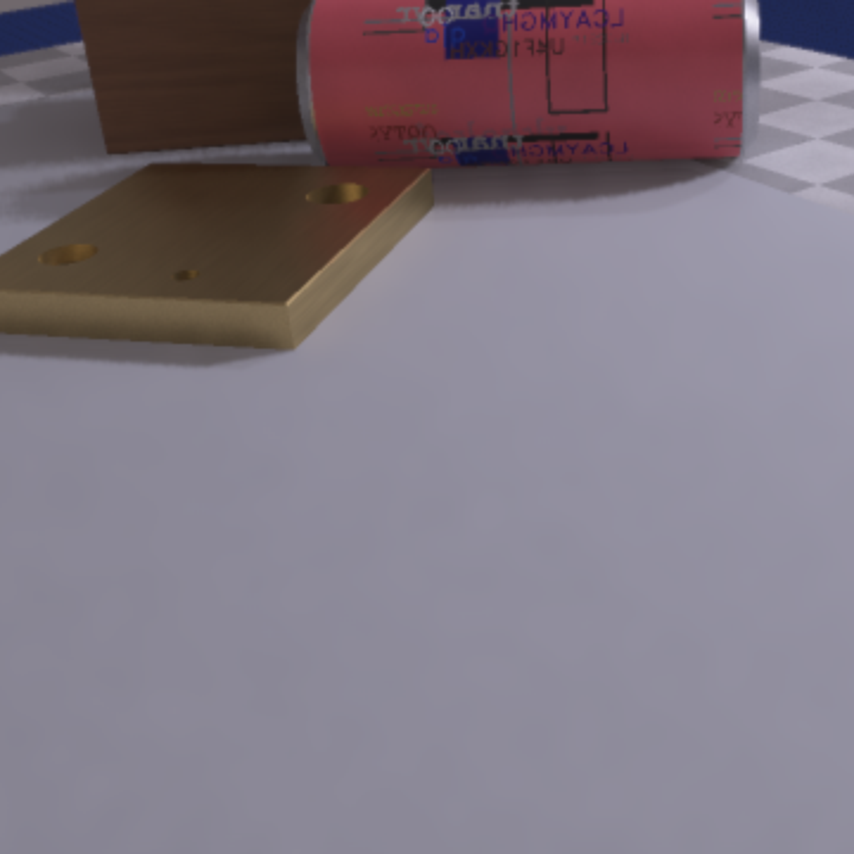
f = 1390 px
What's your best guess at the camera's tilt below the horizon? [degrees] 27
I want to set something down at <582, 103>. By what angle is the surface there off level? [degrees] 85
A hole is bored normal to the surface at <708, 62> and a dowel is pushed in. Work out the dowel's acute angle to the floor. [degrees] 16
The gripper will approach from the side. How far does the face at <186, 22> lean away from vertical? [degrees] 0
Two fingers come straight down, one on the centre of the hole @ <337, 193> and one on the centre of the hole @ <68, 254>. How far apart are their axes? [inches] 3
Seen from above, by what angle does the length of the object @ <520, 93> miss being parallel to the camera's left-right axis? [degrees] 8
